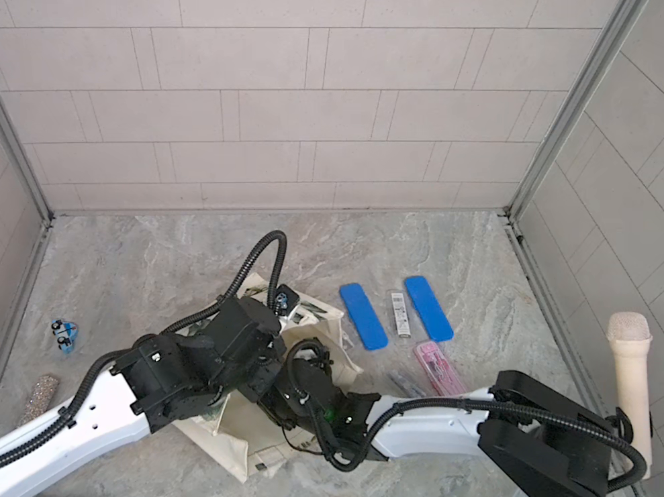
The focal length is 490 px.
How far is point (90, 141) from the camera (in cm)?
109.0
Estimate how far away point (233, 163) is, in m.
1.15
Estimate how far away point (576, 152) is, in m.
1.03
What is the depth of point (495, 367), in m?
0.95
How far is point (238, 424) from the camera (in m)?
0.83
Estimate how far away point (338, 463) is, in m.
0.65
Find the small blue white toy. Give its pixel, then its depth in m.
(67, 333), 0.970 m
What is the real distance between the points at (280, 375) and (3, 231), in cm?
77.7
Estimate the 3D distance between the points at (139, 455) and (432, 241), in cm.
77.9
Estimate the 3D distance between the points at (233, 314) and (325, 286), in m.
0.59
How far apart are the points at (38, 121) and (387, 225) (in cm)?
81.8
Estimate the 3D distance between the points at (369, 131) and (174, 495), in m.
0.81
